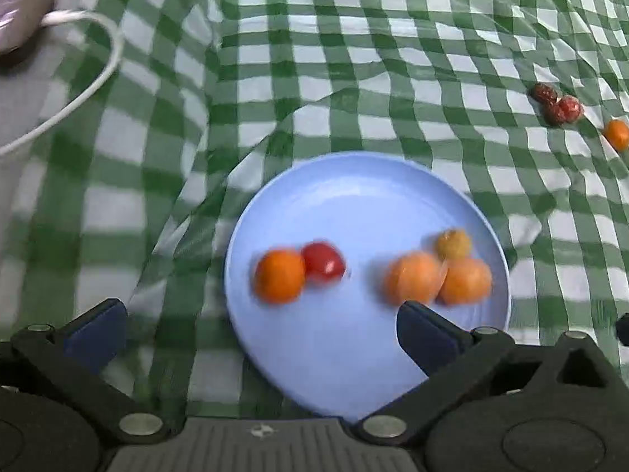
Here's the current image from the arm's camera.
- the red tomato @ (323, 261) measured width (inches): 1.0
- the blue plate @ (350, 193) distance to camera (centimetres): 31.3
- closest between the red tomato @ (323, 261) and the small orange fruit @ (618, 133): red tomato
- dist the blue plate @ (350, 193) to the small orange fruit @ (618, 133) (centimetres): 35.3
